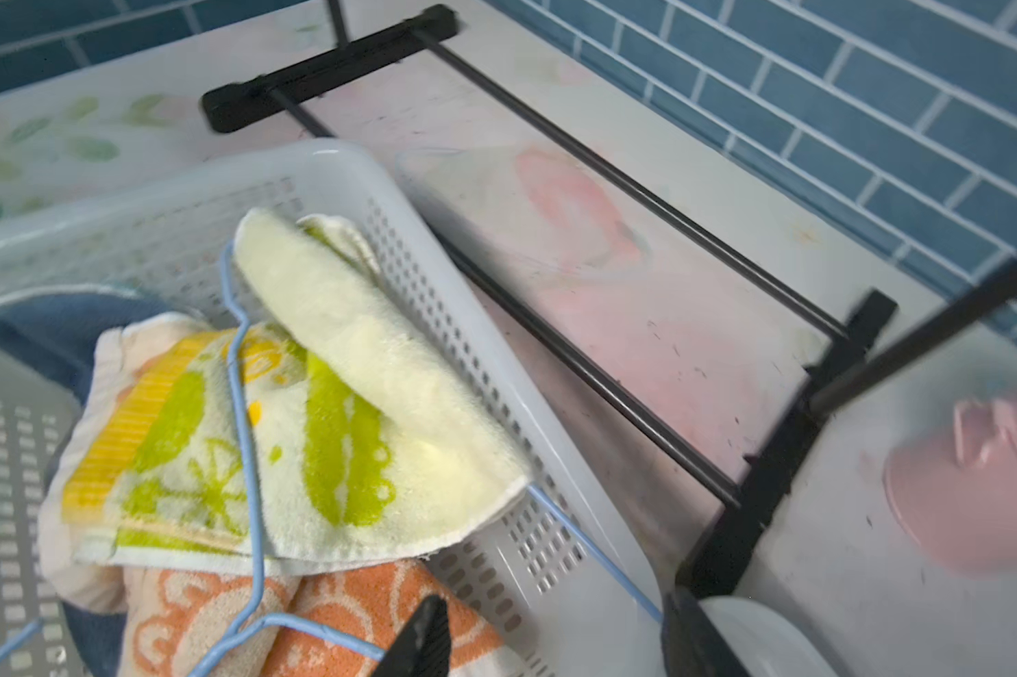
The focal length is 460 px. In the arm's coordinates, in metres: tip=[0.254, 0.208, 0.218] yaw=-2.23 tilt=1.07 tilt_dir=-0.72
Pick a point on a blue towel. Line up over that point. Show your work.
Blue towel: pixel (46, 324)
Spot straight below the gripper: (508, 655)
Gap right in the picture ≈ -0.267 m
Gap up in the picture ≈ 0.140 m
Picture right, in the arm's axes = (cos(yaw), sin(yaw)) = (cos(-2.23), sin(-2.23)) = (-0.612, -0.790)
Picture up, in the arm's axes = (-sin(yaw), cos(yaw)) = (0.790, -0.612)
Move = gap right × picture right + gap up × picture up = -0.267 × (-0.612, -0.790) + 0.140 × (0.790, -0.612) = (0.274, 0.125) m
New position = tip + move = (0.254, 0.208) + (0.274, 0.125) = (0.528, 0.333) m
Distance to move = √(0.274² + 0.125²) = 0.301 m
Lined up before the move (within 0.02 m)? 0.301 ≥ 0.02, so no
